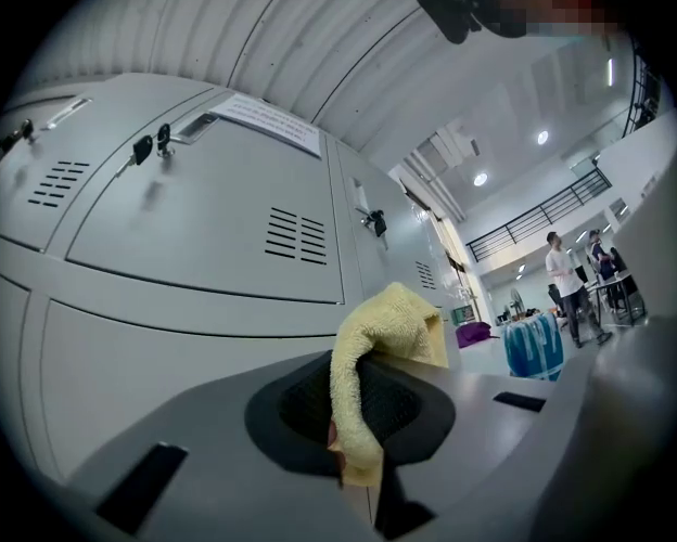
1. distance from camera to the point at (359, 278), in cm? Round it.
It's about 20 centimeters away.
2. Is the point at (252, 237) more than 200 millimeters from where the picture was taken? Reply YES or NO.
NO
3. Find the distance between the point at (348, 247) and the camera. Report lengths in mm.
It's 214 millimeters away.
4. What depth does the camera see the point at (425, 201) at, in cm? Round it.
Maybe 464 centimeters.
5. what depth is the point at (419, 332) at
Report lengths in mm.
I'd estimate 96 millimeters.
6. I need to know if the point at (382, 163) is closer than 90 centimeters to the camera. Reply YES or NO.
NO
